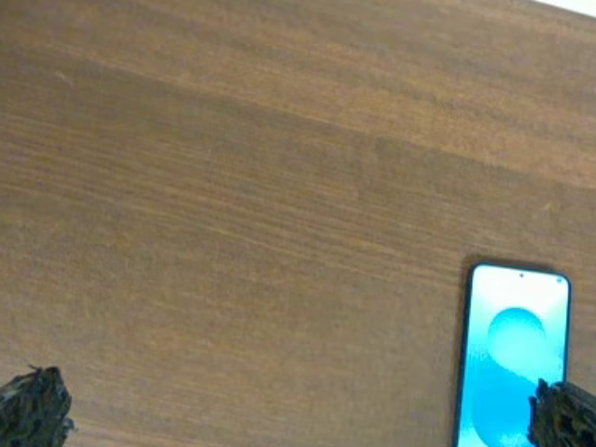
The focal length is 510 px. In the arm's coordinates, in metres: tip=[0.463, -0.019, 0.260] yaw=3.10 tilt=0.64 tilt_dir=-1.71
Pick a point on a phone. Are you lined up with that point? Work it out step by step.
Phone: at (515, 350)
Where the gripper would land if lowered vertically: (278, 342)
Error right in the image: about 0.170 m
Error up in the image: about -0.005 m
Image right, in the arm's axes = (cos(yaw), sin(yaw)) = (cos(3.10), sin(3.10)) = (-0.999, 0.042)
Image up, in the arm's axes = (-sin(yaw), cos(yaw)) = (-0.042, -0.999)
Move = error right * image right + error up * image up = 0.170 * (-0.999, 0.042) + (-0.005) * (-0.042, -0.999) = (-0.170, 0.012) m
Target = tip + move = (0.463, -0.019) + (-0.170, 0.012) = (0.293, -0.007) m
Length of the move = sqrt((-0.170)^2 + 0.012^2) = 0.170 m
Lined up (within 0.02 m)? 0.170 >= 0.02, so no
